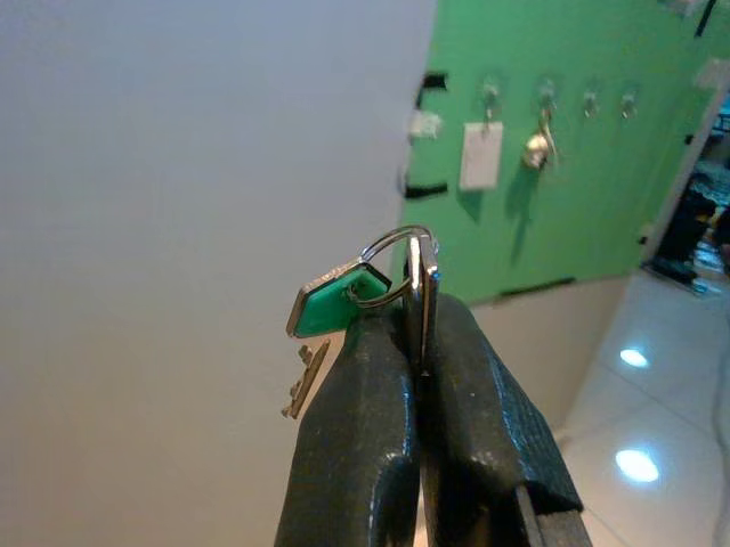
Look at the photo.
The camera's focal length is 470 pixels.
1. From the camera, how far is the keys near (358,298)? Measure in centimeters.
9.7 centimeters
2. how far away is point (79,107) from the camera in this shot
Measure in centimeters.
33.2 centimeters
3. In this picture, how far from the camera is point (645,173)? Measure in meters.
0.761 meters
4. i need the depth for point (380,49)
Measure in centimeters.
42.0 centimeters
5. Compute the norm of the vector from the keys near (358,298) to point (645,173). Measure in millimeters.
822 millimeters
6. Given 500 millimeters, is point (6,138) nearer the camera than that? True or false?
True
